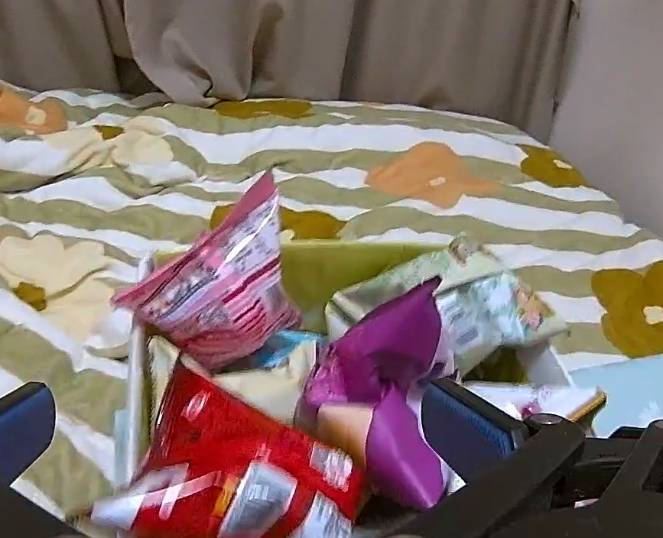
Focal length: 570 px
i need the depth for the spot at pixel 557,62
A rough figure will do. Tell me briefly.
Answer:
1.5 m.
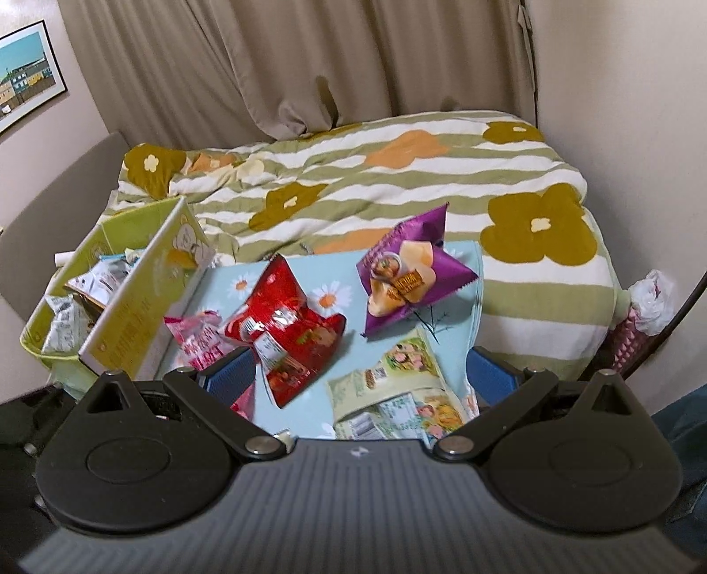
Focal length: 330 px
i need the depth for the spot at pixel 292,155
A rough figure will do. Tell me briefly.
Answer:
1.2 m.
